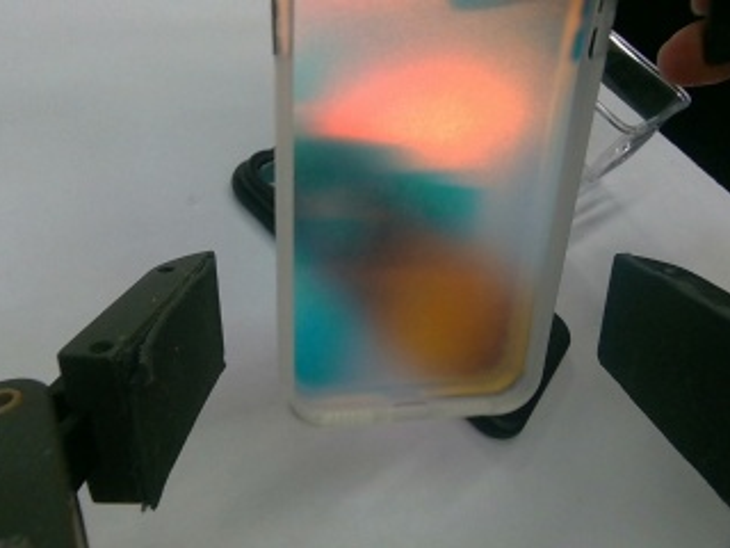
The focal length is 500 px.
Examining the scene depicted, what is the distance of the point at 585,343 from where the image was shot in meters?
0.24

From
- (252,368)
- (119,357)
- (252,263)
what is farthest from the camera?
(252,263)

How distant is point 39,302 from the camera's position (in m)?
0.16

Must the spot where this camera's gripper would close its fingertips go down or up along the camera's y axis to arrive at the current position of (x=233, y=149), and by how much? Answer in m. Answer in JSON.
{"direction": "up", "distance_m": 0.066}

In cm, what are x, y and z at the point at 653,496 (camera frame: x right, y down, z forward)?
(12.2, 9.4, 20.9)

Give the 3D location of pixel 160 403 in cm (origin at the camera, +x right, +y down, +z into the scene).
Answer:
(-3.2, 2.0, 7.8)

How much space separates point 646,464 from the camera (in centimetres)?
21.7

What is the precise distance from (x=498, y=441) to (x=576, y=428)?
0.138 ft

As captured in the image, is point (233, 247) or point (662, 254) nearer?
point (233, 247)

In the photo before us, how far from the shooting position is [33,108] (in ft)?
0.68

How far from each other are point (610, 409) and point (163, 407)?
212 millimetres

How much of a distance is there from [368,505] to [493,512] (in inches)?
1.92

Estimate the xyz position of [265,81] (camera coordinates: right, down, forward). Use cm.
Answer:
(-5.5, -10.7, 27.1)

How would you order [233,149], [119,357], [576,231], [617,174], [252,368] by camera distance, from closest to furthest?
[119,357] < [252,368] < [233,149] < [576,231] < [617,174]

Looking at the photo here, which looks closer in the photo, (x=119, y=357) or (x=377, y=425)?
(x=119, y=357)

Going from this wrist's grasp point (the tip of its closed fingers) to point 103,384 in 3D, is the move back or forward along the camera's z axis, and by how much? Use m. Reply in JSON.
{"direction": "back", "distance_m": 0.045}

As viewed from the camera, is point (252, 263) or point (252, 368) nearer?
point (252, 368)

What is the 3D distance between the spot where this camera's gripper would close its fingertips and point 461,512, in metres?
0.10

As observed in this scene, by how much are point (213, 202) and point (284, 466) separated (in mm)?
114

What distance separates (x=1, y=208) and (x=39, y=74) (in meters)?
0.08

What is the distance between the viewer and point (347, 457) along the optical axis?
0.17 m

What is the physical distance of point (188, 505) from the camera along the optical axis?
0.481 feet

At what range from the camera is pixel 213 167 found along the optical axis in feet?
0.73

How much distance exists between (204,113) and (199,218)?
0.07 metres

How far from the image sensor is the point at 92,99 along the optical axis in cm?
22.1

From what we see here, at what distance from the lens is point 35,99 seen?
0.21 metres

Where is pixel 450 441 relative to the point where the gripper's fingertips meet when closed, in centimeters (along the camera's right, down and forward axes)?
(2.4, 5.8, 7.7)
